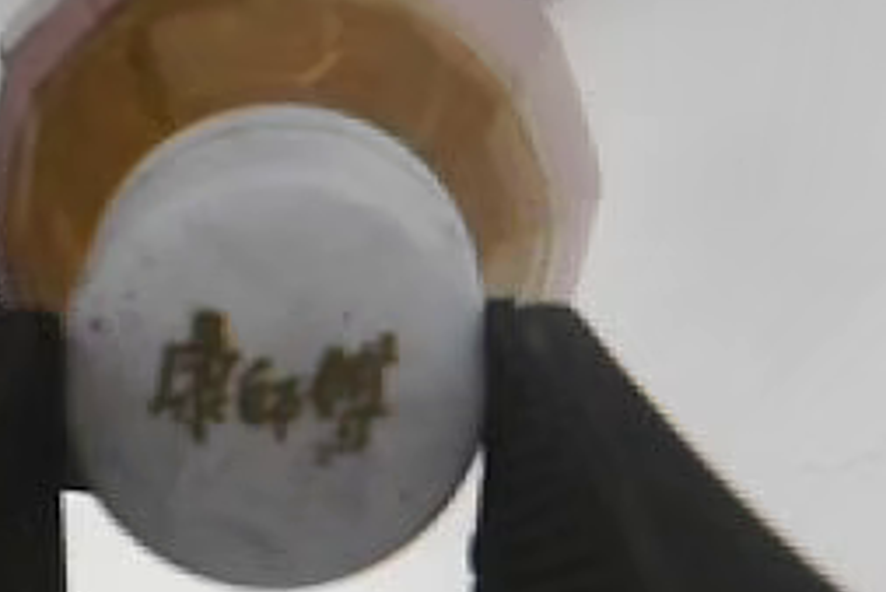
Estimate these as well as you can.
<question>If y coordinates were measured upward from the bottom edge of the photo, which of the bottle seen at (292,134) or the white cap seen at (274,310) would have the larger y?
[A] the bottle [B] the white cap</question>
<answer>A</answer>
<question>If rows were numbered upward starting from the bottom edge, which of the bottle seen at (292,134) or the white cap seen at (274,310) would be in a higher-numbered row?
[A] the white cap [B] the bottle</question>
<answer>B</answer>
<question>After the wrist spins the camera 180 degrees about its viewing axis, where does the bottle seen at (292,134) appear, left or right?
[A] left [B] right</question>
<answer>B</answer>
